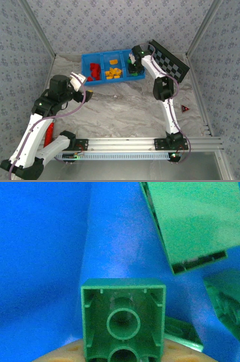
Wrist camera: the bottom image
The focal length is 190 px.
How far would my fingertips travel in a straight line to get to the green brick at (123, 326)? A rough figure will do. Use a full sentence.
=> Measured at the fingertips, my distance to the green brick at (123, 326) is 2 cm.
